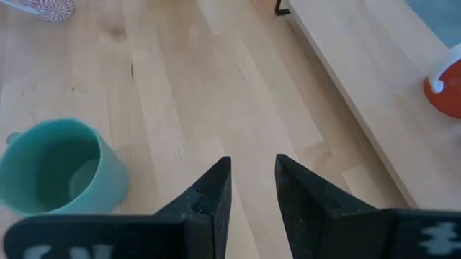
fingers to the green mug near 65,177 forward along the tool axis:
139 mm.
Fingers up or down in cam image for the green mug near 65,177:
Down.
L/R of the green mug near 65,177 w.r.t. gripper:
Left.
